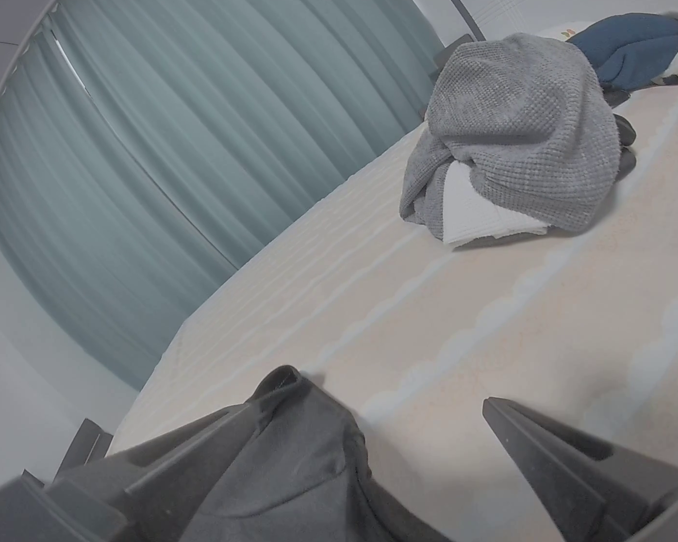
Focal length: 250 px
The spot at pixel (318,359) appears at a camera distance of 21 cm.
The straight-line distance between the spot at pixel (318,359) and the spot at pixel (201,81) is 144 cm.
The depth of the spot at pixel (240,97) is 105 cm.
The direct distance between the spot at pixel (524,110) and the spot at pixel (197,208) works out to 146 cm.
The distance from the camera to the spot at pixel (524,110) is 11 cm.
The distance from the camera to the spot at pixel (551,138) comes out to 10 cm.
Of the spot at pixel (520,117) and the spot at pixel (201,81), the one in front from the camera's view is the spot at pixel (520,117).
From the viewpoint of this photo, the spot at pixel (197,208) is 126 cm away.
